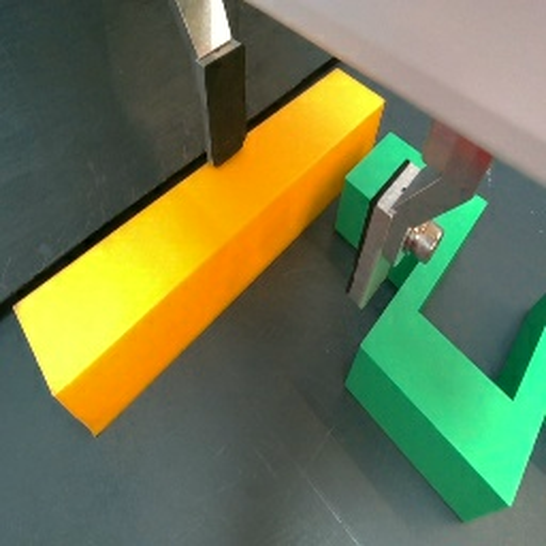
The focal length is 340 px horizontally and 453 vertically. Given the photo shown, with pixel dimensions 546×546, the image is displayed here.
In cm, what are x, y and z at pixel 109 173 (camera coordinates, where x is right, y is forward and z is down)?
(-8.7, 18.5, -4.2)

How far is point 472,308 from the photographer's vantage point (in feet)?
0.58

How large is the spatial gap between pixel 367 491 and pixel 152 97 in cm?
19.2

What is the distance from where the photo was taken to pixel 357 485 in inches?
5.38

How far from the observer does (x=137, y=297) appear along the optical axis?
131 millimetres

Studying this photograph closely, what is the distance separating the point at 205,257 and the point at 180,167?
8.4 centimetres

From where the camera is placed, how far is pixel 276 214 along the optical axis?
165mm

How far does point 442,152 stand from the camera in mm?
88

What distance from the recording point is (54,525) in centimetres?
12.7

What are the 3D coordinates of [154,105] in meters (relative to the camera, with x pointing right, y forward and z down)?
(-0.067, 0.198, -0.076)

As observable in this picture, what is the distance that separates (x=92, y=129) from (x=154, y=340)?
0.332 ft

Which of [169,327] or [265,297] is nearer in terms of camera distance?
[169,327]

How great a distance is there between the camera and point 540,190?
8.72 inches

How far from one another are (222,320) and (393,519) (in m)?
0.10

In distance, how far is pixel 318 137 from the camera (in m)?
0.18

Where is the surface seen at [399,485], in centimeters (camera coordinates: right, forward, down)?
(5.5, 13.7, 6.5)

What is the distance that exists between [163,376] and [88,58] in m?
0.13

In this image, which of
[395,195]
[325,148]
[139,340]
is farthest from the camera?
[325,148]

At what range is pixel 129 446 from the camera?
0.14 m

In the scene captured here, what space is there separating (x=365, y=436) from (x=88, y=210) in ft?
0.54

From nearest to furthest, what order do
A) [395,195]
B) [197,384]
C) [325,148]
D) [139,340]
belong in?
[395,195]
[139,340]
[197,384]
[325,148]

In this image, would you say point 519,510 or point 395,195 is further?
point 519,510
